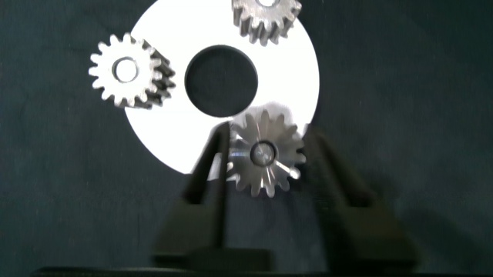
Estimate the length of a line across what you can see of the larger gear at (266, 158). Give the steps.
Actual size: about 3.6 cm
Edge pixels: (264, 188), (271, 118)
Size in the image = sqrt((271 - 264)^2 + (188 - 118)^2) = 70 px
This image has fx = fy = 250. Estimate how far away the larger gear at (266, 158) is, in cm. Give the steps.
Depth = focal length * actual size / size in the image = 250 * 3.6 / 70 = 12.9 cm
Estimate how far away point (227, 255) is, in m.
0.062
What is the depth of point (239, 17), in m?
0.156
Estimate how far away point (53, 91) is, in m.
0.169
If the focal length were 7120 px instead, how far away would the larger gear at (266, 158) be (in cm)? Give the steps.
Depth = focal length * actual size / size in the image = 7120 * 3.6 / 70 = 366.2 cm
